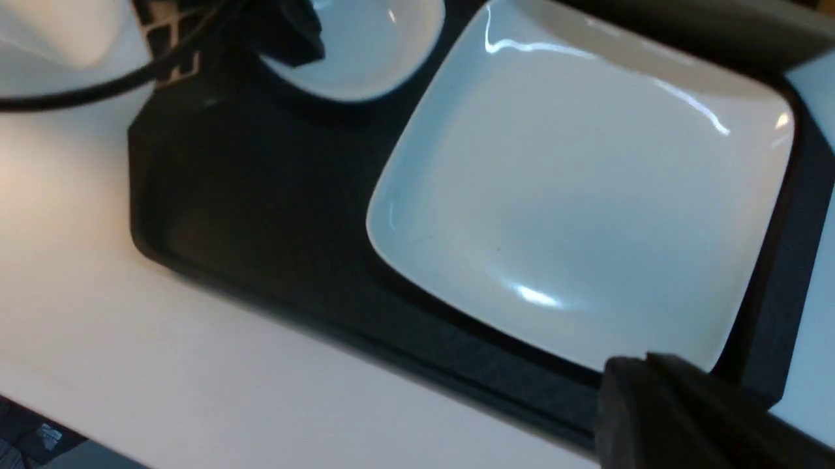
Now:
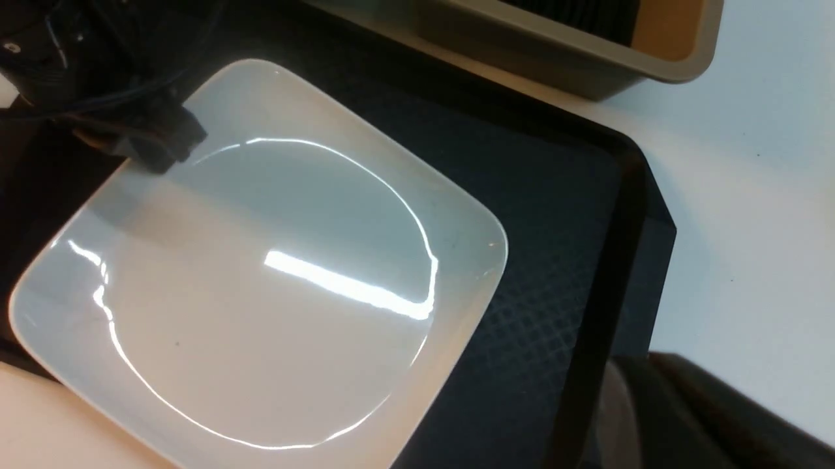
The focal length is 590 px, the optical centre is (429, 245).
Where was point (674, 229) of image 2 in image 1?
out of view
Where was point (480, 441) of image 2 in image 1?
hidden
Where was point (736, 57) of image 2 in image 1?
out of view
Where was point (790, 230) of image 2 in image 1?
out of view
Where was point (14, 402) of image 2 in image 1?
[184, 310]
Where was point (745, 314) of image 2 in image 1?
out of view
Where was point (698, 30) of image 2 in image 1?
out of view
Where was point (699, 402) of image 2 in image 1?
on the gripper
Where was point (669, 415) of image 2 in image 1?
on the gripper
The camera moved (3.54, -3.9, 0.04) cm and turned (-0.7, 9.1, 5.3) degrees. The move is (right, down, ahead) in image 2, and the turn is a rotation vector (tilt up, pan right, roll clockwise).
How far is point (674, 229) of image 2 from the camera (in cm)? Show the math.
In image 1: out of view, so can't triangulate
Depth by eye ≈ 42.7 cm
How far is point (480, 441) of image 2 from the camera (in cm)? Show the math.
In image 1: hidden, so can't triangulate
Depth by eye ≈ 38.3 cm
